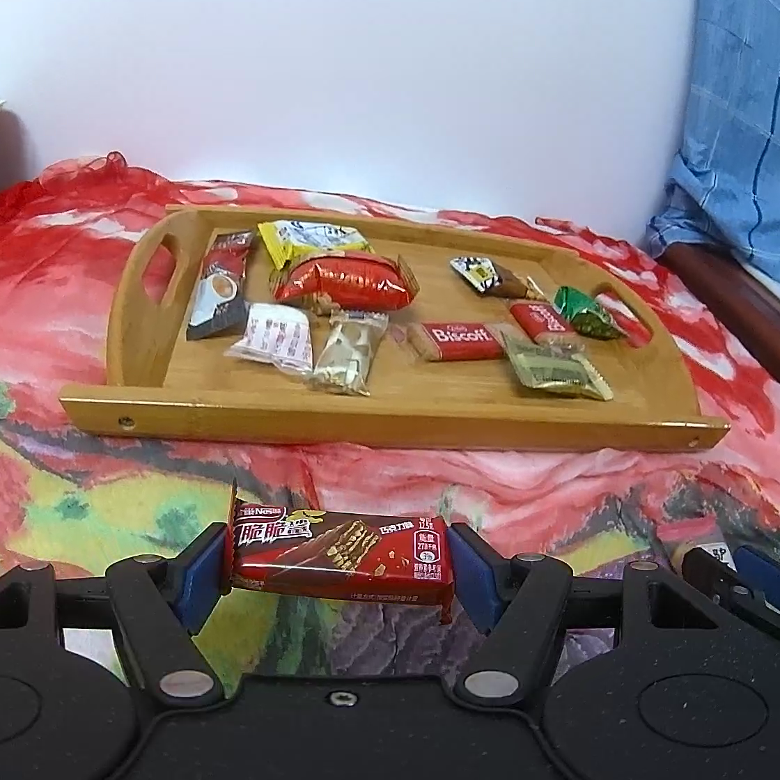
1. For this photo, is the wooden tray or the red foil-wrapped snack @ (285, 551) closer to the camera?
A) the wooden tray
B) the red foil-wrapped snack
B)
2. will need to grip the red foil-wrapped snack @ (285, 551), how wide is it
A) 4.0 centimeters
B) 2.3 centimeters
B)
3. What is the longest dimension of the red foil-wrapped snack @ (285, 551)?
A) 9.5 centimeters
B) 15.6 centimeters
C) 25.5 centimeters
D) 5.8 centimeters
D)
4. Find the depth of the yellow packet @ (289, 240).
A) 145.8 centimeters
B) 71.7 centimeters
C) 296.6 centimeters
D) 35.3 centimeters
D)
